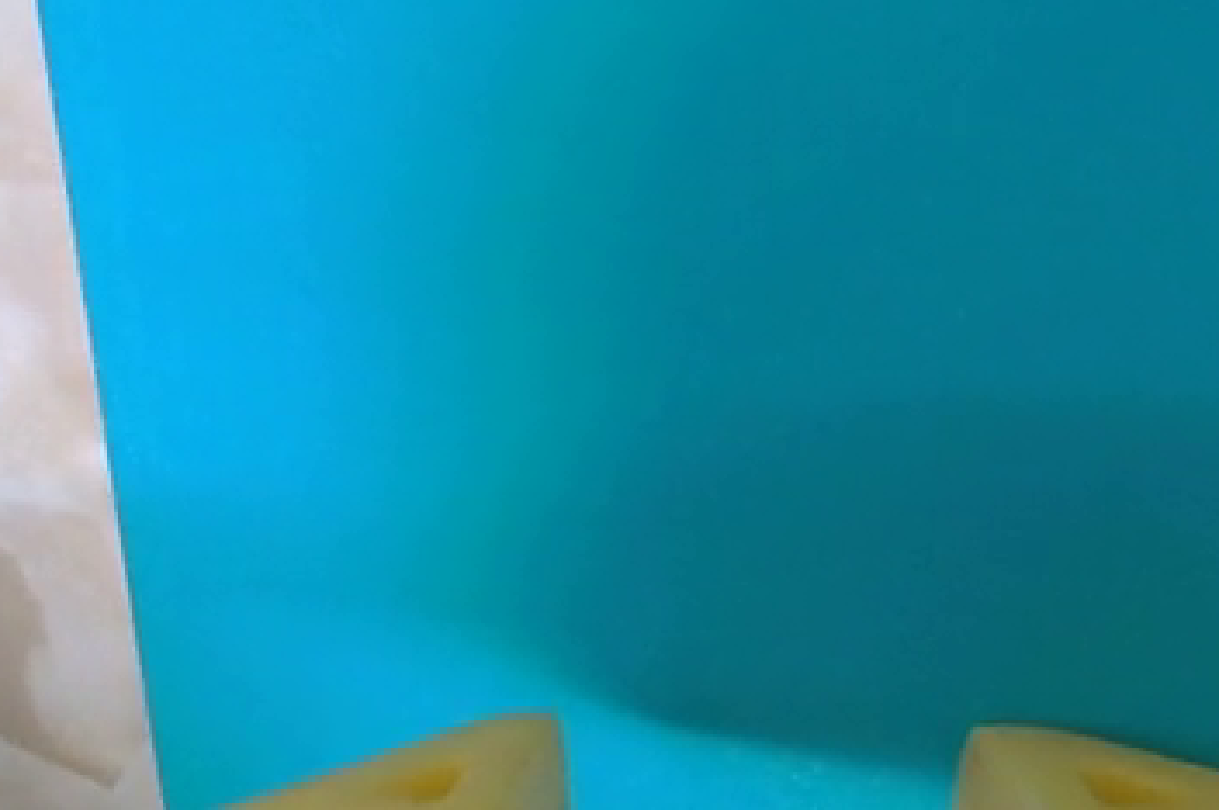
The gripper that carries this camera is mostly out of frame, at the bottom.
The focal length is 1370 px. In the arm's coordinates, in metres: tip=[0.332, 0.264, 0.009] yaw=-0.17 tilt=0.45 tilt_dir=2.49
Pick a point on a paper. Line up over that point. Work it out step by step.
Paper: pixel (739, 43)
Going straight down, the gripper lands at: (803, 748)
Error right in the image ≈ -0.004 m
Error up in the image ≈ 0.050 m
Image right, in the arm's axes = (cos(yaw), sin(yaw)) = (cos(-0.17), sin(-0.17)) = (0.986, -0.169)
Image up, in the arm's axes = (-sin(yaw), cos(yaw)) = (0.169, 0.986)
Move = error right × image right + error up × image up = -0.004 × (0.986, -0.169) + 0.050 × (0.169, 0.986) = (0.005, 0.050) m
New position = tip + move = (0.332, 0.264) + (0.005, 0.050) = (0.337, 0.314) m
Length of the move = √(0.005² + 0.050²) = 0.050 m
Lined up before the move (within 0.02 m)? 0.050 ≥ 0.02, so no
